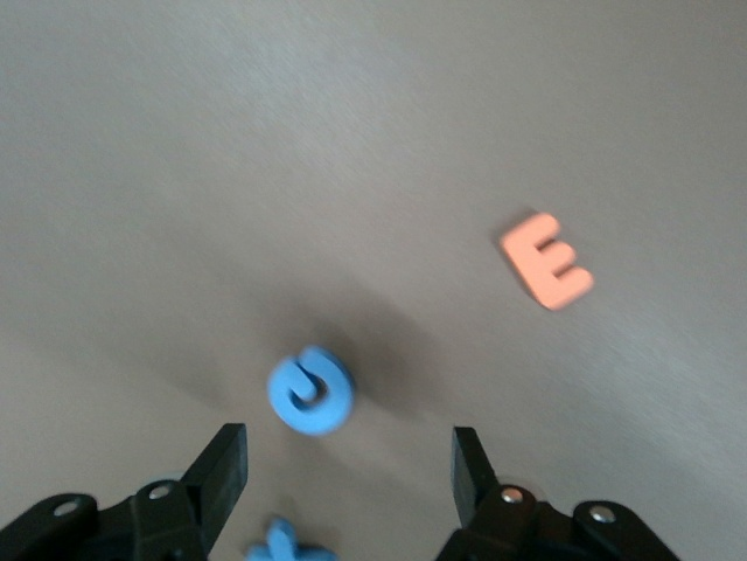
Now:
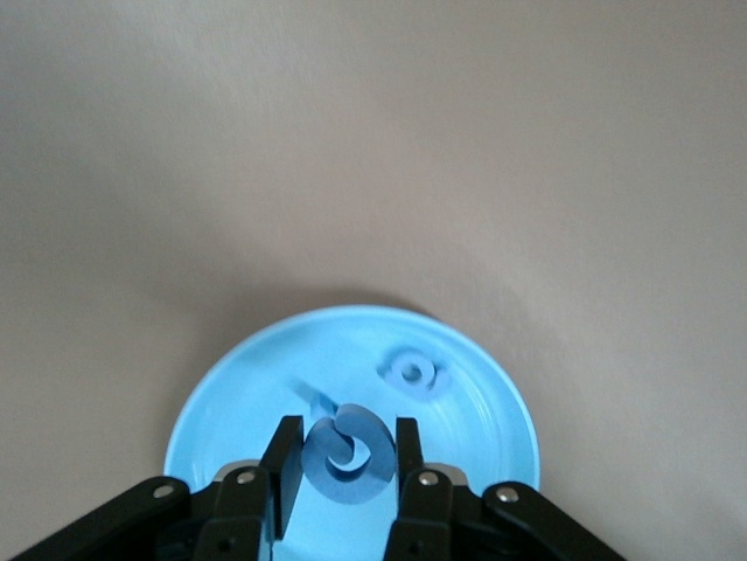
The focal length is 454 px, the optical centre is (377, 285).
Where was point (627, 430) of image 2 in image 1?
out of view
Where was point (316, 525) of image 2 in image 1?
out of view
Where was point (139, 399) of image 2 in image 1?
out of view
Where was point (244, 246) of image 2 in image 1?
out of view
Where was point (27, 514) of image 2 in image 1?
out of view
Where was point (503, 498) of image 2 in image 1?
on the gripper
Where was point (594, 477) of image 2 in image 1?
out of view
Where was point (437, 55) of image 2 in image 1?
out of view
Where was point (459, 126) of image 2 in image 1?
out of view
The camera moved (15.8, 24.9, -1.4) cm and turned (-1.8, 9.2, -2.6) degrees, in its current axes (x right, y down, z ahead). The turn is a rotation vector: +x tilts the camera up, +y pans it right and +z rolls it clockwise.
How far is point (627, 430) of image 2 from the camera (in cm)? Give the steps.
Same point in image 1: out of view, so can't triangulate
Depth by eye ≈ 27.4 cm
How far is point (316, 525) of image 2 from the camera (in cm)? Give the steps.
Same point in image 1: out of view, so can't triangulate
Depth by eye ≈ 26.0 cm
